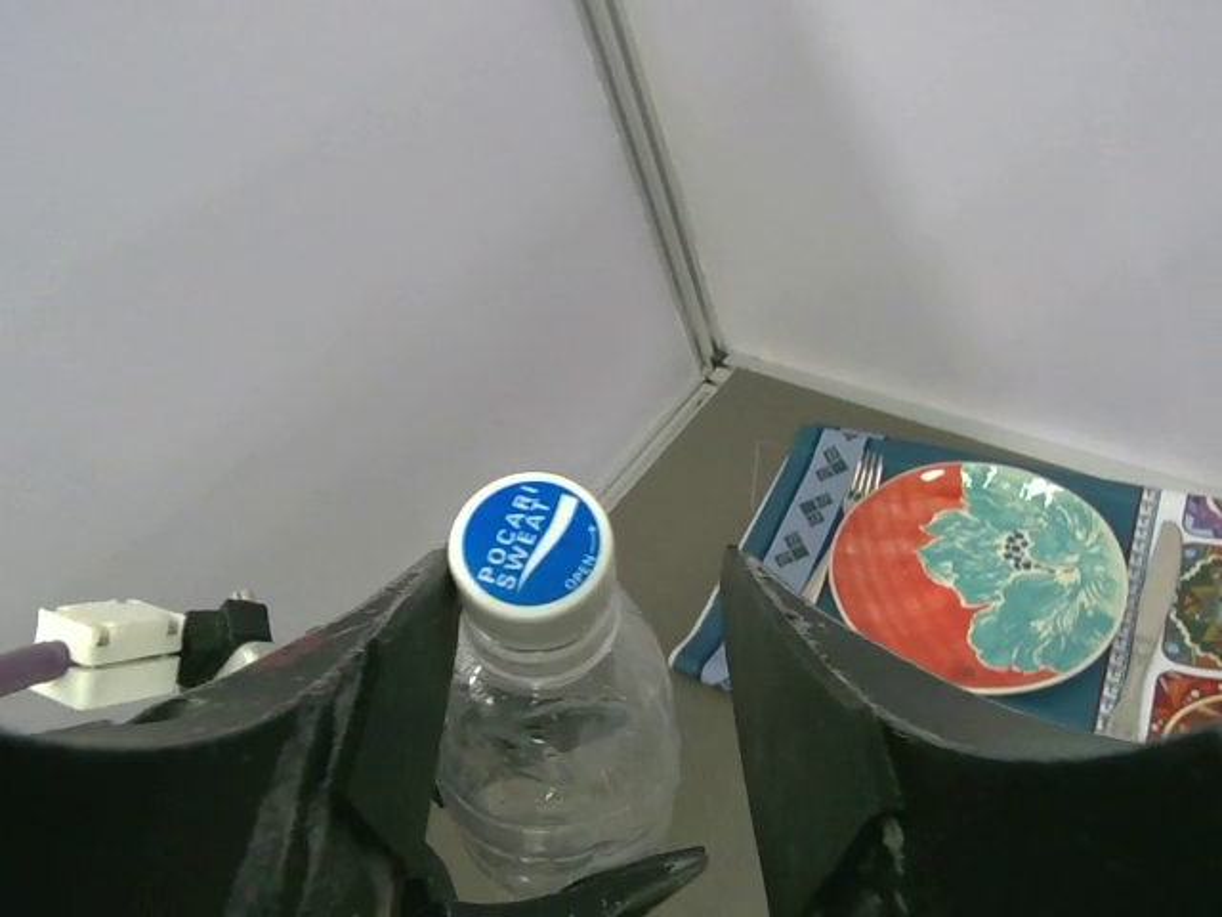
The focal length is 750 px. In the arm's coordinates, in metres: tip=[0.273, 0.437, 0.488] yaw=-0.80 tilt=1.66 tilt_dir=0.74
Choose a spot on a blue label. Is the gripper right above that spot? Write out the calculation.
Blue label: pixel (531, 543)
Going straight down, the gripper lands at: (592, 566)
Offset right in the image ≈ -0.003 m
Offset up in the image ≈ -0.009 m (measured in the arm's xy plane; from this camera angle, the point appears above the landing spot)
Image right, in the arm's axes = (cos(yaw), sin(yaw)) = (cos(-0.80), sin(-0.80)) = (0.697, -0.717)
Image up, in the arm's axes = (-sin(yaw), cos(yaw)) = (0.717, 0.697)
Move = offset right × image right + offset up × image up = -0.003 × (0.697, -0.717) + (-0.009) × (0.717, 0.697) = (-0.009, -0.004) m
New position = tip + move = (0.273, 0.437) + (-0.009, -0.004) = (0.264, 0.433) m
Distance to move = √((-0.009)² + (-0.004)²) = 0.010 m
Lined up (within 0.02 m)? 0.010 < 0.02, so yes
